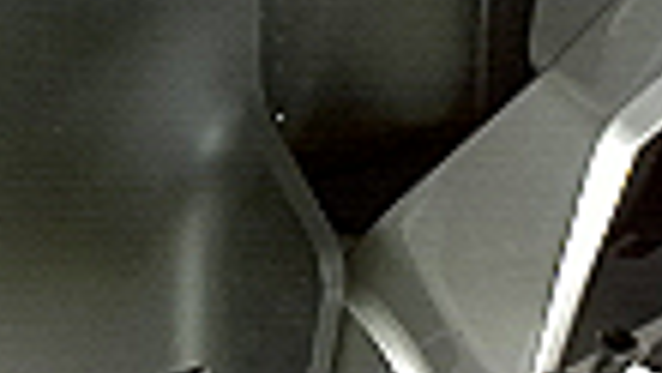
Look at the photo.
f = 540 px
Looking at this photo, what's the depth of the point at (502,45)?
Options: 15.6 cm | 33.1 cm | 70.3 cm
33.1 cm
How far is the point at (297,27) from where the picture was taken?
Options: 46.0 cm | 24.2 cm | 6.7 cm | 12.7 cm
24.2 cm
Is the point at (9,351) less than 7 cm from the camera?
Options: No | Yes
No
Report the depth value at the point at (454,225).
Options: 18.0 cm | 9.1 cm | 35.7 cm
18.0 cm
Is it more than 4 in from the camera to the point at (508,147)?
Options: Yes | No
Yes
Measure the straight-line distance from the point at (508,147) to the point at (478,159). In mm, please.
10 mm
